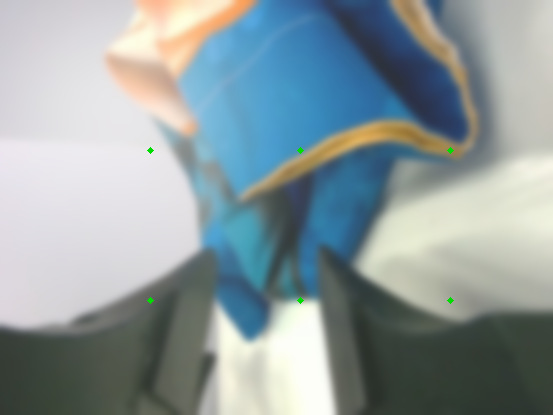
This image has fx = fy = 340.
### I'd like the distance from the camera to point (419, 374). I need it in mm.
Approx. 51 millimeters.

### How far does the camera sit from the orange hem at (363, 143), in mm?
Approx. 109 millimeters.

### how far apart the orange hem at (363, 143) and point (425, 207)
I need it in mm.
Approx. 55 millimeters.

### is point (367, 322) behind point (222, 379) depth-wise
Nope.

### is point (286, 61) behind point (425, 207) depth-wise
Nope.

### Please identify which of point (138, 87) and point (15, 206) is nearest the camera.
Point (138, 87).

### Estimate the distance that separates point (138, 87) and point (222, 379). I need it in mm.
Approx. 592 millimeters.

